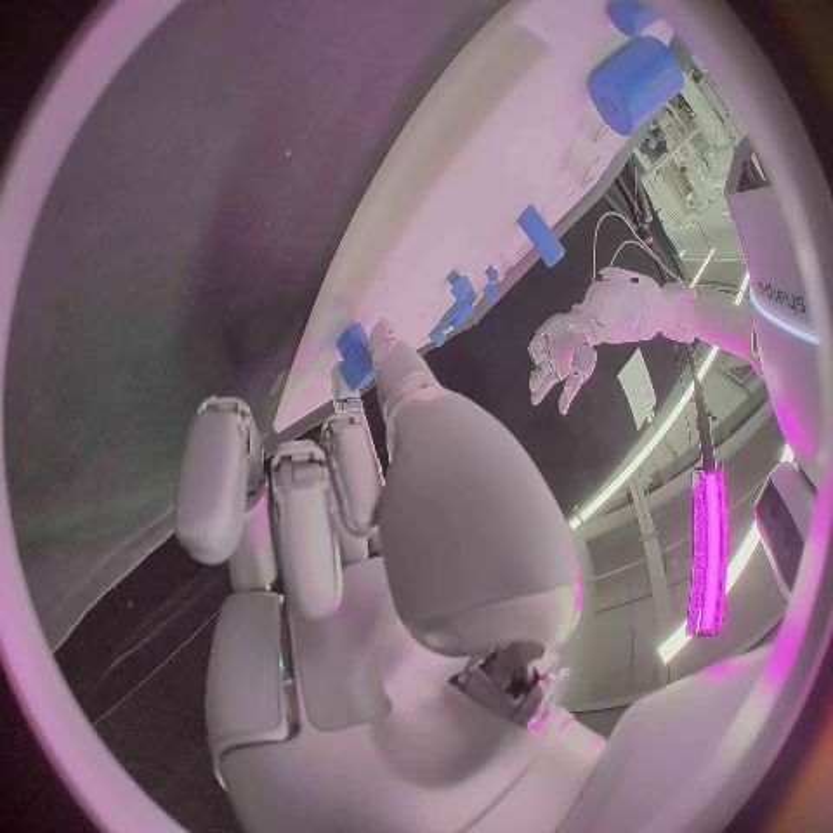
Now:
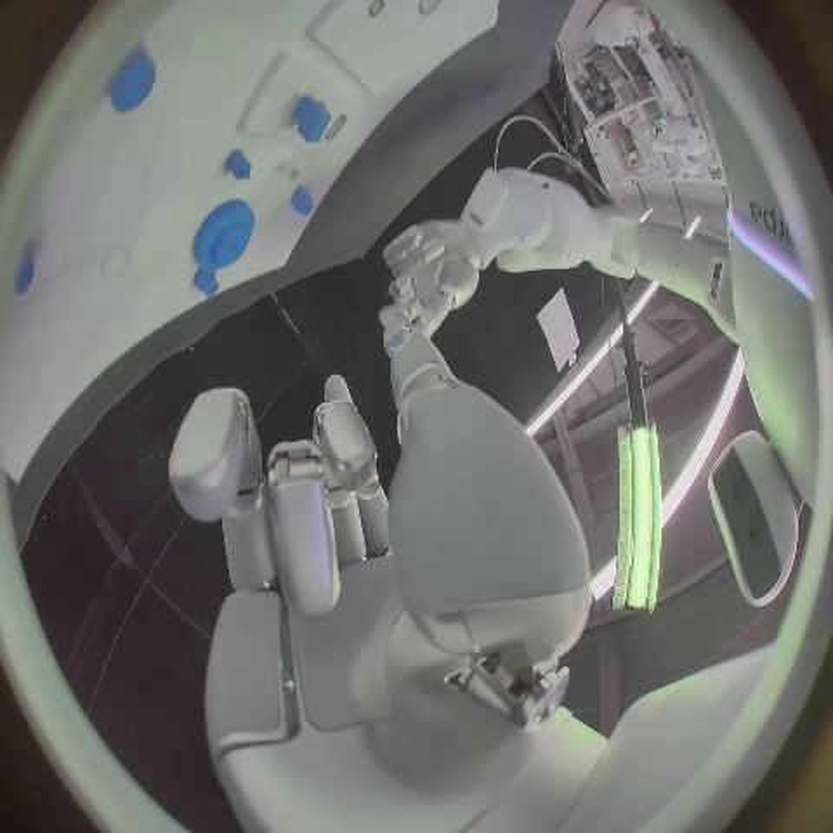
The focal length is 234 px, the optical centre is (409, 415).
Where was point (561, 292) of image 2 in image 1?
[638, 352]
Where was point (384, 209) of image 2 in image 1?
[504, 289]
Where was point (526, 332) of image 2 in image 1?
[608, 391]
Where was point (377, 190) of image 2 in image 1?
[508, 277]
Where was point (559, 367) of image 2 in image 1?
[638, 424]
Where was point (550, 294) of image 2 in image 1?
[630, 354]
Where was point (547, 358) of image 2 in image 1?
[627, 416]
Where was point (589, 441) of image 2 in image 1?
[665, 506]
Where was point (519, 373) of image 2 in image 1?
[602, 433]
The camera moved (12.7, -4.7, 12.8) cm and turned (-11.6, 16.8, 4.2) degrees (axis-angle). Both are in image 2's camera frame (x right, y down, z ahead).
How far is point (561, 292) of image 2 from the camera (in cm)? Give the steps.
In image 1: (638, 352)
Lens distortion: too large to triangulate
Depth ~ 101.2 cm
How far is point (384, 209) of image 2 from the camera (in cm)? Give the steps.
In image 1: (504, 289)
Lens distortion: too large to triangulate
Depth ~ 45.7 cm
